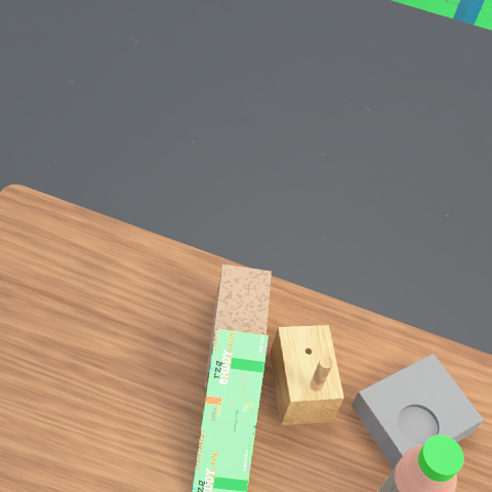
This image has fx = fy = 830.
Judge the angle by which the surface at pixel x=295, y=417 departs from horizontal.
90°

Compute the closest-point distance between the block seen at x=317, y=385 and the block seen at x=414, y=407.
2.0 centimeters

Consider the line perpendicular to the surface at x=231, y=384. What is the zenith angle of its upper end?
30°

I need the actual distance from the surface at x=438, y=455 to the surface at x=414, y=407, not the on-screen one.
12.7 centimeters

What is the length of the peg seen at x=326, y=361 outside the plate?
4.0 centimeters

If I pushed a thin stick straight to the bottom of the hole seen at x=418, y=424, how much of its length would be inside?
0.5 centimeters

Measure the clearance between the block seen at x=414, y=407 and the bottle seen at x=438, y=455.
0.8 centimeters

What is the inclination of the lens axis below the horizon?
52°

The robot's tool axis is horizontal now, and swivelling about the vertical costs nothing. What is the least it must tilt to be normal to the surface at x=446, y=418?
90°

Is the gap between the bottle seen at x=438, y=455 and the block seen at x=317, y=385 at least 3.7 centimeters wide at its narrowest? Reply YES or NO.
YES

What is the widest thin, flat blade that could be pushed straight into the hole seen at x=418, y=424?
3.7 centimeters

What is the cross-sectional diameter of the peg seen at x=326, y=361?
1.1 centimeters

